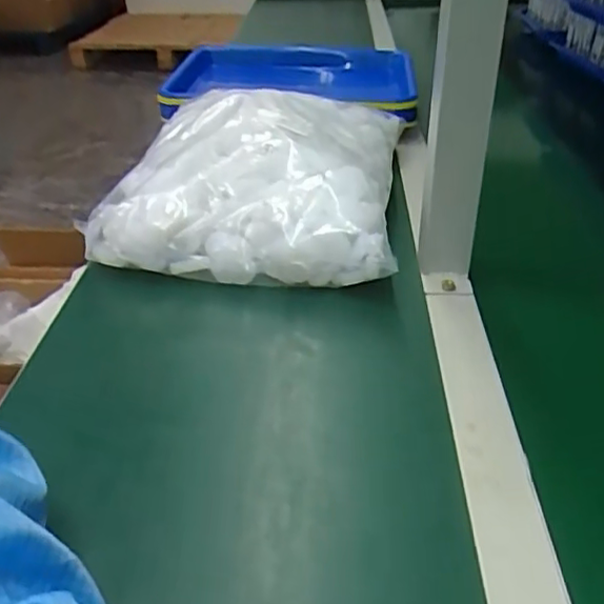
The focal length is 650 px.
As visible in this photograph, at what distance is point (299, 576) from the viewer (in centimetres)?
32.8

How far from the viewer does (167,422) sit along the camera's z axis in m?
0.423

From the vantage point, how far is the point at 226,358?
1.564ft

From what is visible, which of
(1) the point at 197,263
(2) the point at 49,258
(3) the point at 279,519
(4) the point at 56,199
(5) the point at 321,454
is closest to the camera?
(3) the point at 279,519

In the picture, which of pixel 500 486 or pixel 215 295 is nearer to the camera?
pixel 500 486

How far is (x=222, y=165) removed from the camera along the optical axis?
560 mm

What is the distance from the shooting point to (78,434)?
415 mm

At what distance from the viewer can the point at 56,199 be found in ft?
6.276

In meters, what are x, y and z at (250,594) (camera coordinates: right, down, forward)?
(-0.025, 0.146, 0.323)

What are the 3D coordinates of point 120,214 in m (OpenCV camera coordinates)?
(-0.150, -0.073, 0.534)

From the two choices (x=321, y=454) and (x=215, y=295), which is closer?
(x=321, y=454)

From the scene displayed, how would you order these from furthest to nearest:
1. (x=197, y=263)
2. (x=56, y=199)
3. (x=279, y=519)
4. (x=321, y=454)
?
1. (x=56, y=199)
2. (x=197, y=263)
3. (x=321, y=454)
4. (x=279, y=519)

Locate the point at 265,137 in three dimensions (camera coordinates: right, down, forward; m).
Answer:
(-0.032, -0.145, 0.570)

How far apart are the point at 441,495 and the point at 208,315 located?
0.772 feet

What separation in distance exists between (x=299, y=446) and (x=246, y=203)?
23.1 cm

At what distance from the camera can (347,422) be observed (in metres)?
0.416

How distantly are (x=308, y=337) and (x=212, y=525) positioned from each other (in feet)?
0.583

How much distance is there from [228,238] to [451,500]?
0.279 metres

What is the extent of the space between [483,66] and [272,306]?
0.241 m

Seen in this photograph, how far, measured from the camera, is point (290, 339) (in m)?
0.491

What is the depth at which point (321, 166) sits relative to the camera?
55.9 centimetres

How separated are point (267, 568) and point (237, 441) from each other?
91 mm

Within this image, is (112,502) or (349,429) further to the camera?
(349,429)
